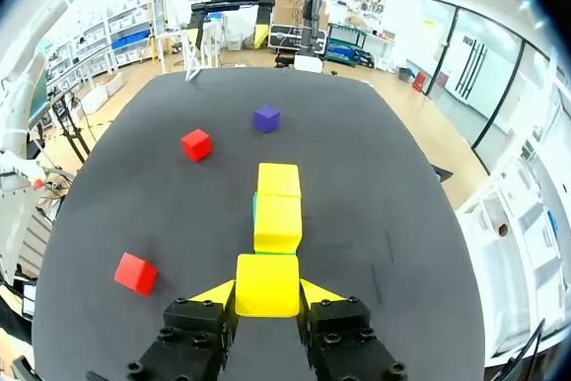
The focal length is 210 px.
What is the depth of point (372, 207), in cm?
25.0
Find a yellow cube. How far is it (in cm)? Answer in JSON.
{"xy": [266, 278], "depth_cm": 9.8}
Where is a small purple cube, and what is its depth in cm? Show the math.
Pixel: (266, 115)
Opposite edges: (253, 119), (279, 119)
Size in pixels = 279 − 253 = 26 px
Real size ≈ 4.1 cm
Distance = focal length × real size ÷ size in pixels = 210 × 4.1 ÷ 26 = 33.1 cm
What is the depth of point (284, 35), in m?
2.423
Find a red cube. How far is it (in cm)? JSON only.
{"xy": [135, 273], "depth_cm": 15.3}
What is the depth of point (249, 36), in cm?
276.6
